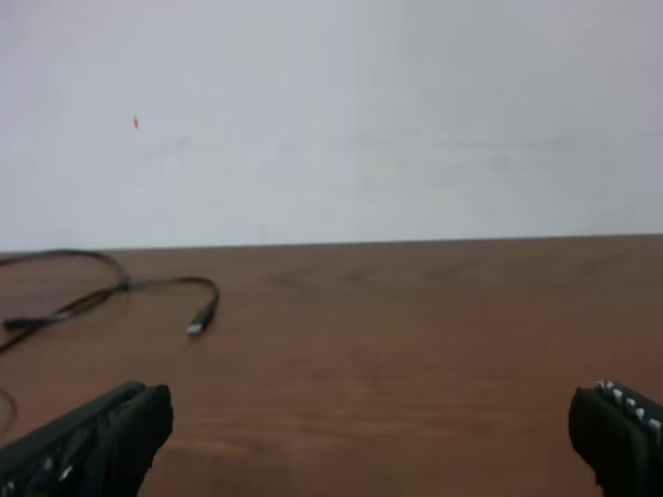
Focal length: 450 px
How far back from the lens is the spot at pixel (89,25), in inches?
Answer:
20.7 inches
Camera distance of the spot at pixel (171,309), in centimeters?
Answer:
49.0 centimeters
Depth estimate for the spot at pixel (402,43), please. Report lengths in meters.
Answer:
0.540 meters
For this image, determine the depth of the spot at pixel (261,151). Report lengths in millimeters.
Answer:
585 millimeters
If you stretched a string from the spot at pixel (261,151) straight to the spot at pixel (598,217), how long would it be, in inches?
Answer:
19.7 inches
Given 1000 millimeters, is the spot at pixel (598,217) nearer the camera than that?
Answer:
yes
